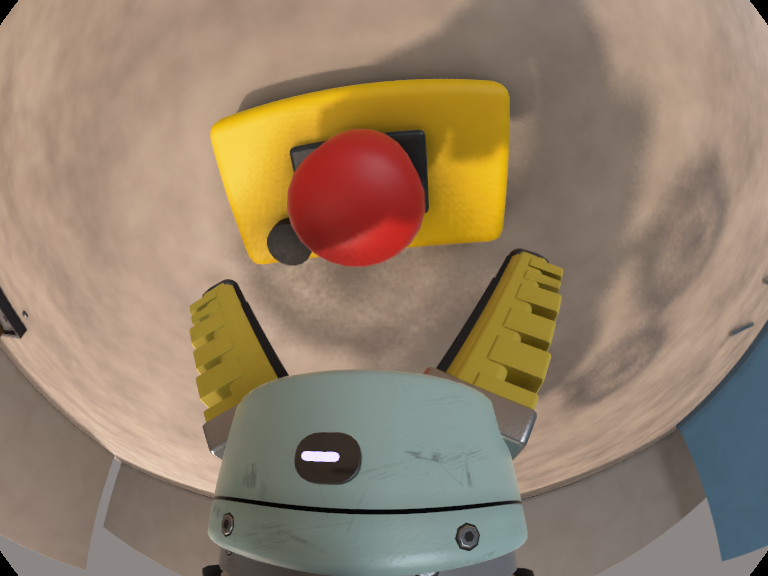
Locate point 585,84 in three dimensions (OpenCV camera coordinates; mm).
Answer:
(183, -185, 159)

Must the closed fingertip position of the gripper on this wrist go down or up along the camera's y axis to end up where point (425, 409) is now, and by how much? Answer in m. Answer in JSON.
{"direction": "down", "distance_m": 0.017}

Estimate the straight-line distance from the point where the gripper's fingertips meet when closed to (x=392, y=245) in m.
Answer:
0.030

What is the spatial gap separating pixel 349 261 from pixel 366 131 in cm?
7.6

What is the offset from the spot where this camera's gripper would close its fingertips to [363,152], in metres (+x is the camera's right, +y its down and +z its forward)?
(-0.003, -0.060, -0.008)

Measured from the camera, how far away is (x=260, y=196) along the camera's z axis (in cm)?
18.6

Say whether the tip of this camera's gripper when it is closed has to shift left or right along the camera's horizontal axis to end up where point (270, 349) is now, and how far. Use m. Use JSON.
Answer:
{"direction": "left", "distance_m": 0.028}

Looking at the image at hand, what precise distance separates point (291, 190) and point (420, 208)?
0.206ft

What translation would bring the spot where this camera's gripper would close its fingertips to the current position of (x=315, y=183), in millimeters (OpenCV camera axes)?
(-24, -47, -4)

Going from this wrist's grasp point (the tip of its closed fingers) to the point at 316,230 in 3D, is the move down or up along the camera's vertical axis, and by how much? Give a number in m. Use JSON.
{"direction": "up", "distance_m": 0.029}

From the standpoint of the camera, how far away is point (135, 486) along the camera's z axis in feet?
5.745

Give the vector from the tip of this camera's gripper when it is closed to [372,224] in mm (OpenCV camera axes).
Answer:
(1, -30, 5)

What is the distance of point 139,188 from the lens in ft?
0.683

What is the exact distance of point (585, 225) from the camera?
0.249m

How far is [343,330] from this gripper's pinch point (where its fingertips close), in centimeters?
22.8

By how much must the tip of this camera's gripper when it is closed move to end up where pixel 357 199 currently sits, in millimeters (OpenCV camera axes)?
(-6, -40, -3)

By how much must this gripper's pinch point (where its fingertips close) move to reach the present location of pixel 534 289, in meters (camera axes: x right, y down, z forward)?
(0.054, -0.001, -0.037)

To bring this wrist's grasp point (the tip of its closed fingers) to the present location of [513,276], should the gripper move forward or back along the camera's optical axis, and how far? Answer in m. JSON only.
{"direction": "back", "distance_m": 0.029}

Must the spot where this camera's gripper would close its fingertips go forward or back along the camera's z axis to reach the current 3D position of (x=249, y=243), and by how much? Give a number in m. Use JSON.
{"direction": "forward", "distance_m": 0.092}
